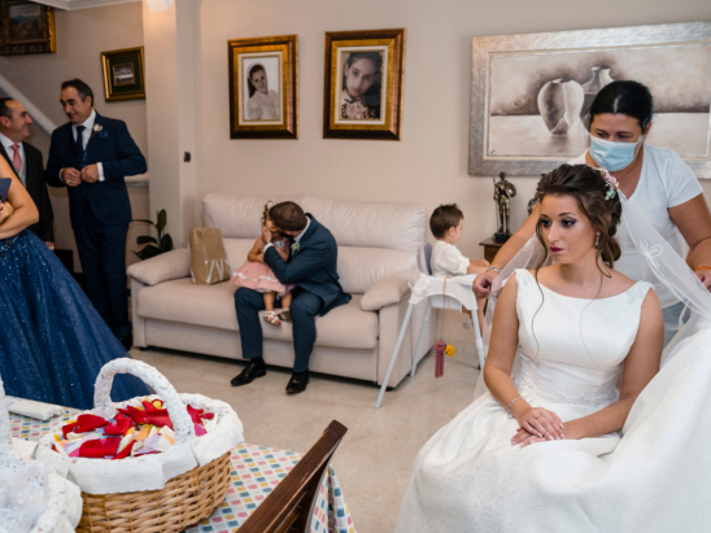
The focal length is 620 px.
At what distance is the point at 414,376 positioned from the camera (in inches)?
146

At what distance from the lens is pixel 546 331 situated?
169 cm

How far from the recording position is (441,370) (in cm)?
329

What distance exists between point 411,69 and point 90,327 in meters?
2.84

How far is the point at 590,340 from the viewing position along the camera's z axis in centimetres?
165

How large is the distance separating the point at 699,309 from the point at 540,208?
0.47 meters

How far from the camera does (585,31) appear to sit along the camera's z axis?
147 inches

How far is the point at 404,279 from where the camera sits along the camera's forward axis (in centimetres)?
355

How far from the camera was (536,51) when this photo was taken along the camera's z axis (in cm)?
386

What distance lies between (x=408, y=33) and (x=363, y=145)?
80 cm

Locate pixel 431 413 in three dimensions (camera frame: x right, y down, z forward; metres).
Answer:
(0.39, 0.75, 3.19)

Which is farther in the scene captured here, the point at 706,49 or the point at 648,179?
the point at 706,49

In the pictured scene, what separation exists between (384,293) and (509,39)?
183 centimetres

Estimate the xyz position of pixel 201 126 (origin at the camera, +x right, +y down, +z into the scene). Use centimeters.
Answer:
(-123, -112, 490)

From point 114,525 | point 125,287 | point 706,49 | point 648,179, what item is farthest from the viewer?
point 125,287

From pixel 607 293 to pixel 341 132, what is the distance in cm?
303

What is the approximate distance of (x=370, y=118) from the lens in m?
4.34

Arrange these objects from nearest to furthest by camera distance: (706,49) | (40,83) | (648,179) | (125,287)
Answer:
(648,179), (706,49), (125,287), (40,83)

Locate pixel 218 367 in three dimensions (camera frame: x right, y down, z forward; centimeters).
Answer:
(-86, 63, 381)

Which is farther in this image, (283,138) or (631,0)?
(283,138)

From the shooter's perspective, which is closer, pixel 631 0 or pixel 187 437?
pixel 187 437

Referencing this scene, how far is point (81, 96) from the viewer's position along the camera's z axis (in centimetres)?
396

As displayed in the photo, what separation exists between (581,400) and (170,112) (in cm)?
391
